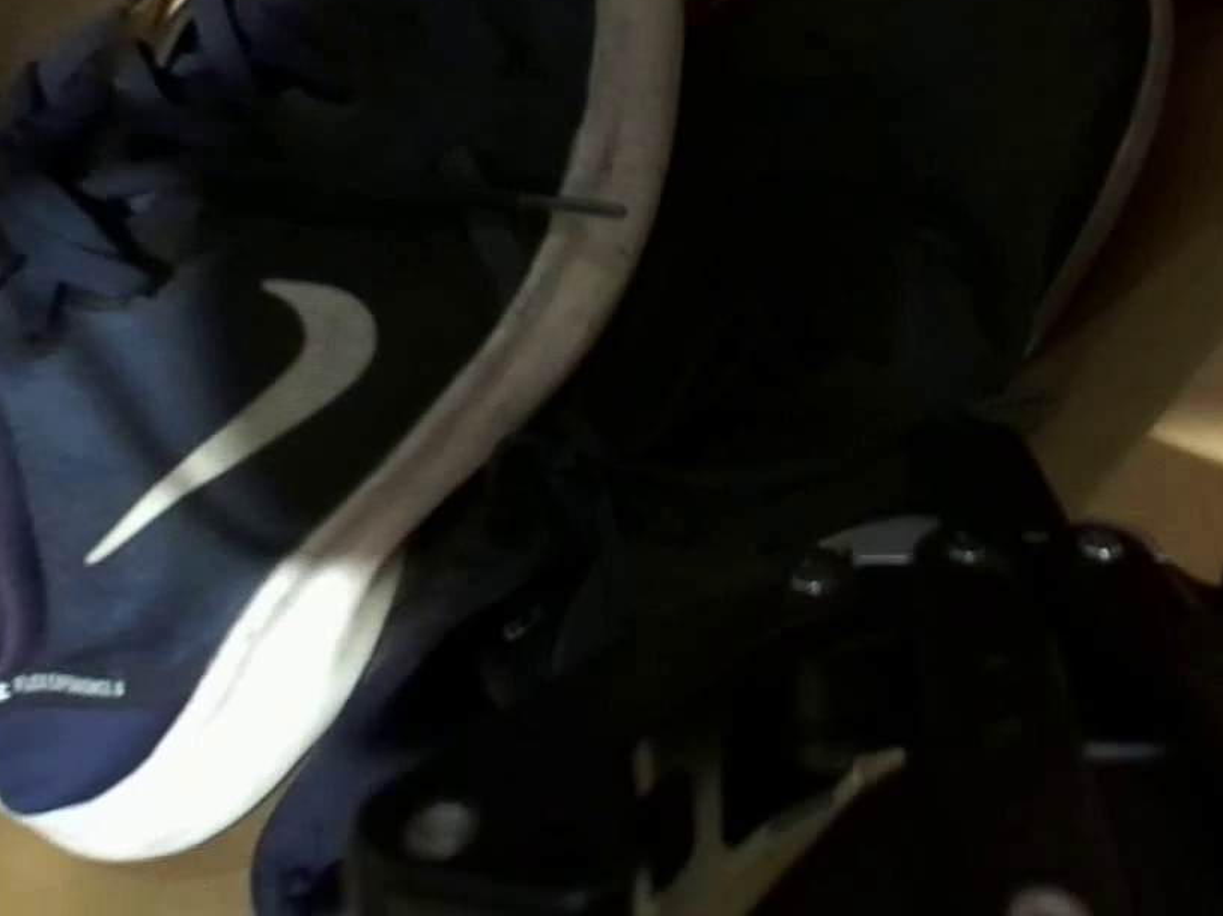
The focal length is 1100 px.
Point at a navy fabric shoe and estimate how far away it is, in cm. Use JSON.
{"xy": [271, 289], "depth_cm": 21.4}
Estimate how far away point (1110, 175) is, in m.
0.23
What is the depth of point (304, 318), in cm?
21.4
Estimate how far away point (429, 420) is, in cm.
22.4
